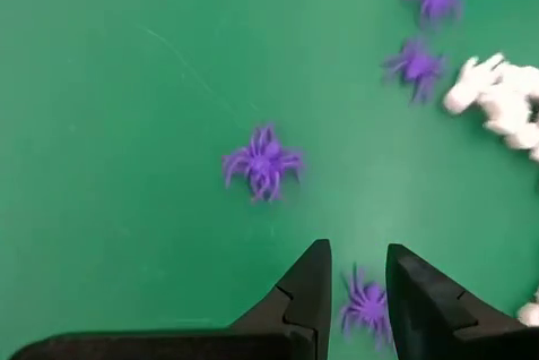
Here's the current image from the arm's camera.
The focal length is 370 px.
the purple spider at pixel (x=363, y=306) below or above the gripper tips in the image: Below.
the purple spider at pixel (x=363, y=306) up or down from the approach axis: Down.
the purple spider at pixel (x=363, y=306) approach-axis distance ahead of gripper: 0.031 meters.
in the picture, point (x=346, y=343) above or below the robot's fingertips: Below.
